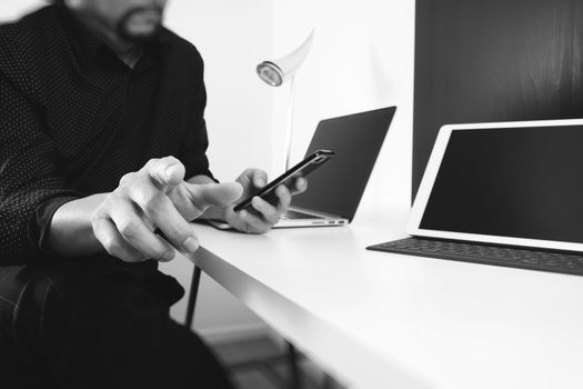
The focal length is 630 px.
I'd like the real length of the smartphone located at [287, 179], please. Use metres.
About 0.144 m
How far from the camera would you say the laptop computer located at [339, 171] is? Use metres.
About 1.011 m
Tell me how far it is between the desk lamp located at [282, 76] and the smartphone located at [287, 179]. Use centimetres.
About 42.9 cm
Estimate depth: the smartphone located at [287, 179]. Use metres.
About 0.822 m
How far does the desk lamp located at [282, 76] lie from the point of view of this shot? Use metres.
About 1.199 m
